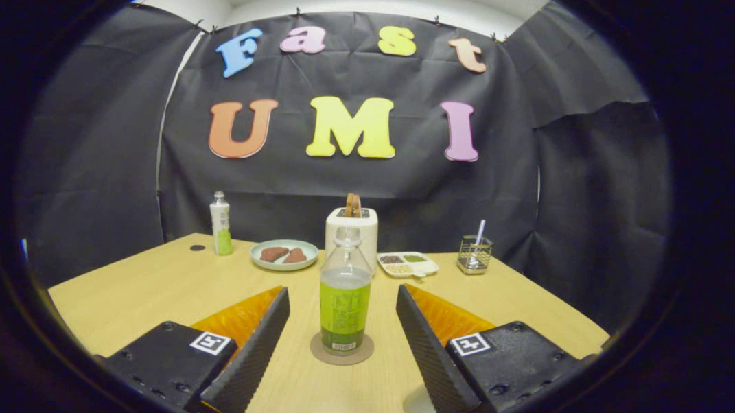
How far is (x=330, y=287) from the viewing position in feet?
0.740

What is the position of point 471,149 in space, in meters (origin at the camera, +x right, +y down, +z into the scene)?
(0.430, -0.264, 0.808)

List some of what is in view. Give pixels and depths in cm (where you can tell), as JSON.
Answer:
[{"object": "light wooden table", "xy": [128, 293]}, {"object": "wire mesh holder", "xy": [474, 254]}, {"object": "white divided dish", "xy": [408, 263], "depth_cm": 57.8}, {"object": "round brown coaster", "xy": [343, 359], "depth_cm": 22.8}, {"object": "pale green round plate", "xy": [284, 255], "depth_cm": 61.1}, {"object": "white toaster", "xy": [363, 225]}]

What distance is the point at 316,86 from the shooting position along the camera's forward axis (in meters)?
0.742

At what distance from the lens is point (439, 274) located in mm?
548

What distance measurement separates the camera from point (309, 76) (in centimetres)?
73.2

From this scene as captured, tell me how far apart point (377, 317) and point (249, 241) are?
61.2cm

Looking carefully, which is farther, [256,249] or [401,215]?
[401,215]

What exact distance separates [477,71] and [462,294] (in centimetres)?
106.6

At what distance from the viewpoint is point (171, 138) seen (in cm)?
63.7

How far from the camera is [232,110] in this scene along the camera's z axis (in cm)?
70.9

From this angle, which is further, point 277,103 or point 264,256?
point 277,103

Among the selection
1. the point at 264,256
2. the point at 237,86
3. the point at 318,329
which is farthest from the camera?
the point at 237,86

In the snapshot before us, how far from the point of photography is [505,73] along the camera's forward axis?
77.0 centimetres

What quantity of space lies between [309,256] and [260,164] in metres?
0.443

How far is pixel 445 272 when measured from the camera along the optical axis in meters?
0.555

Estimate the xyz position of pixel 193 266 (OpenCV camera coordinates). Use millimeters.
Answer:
(-454, 189, 426)

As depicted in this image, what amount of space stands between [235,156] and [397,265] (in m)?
0.739
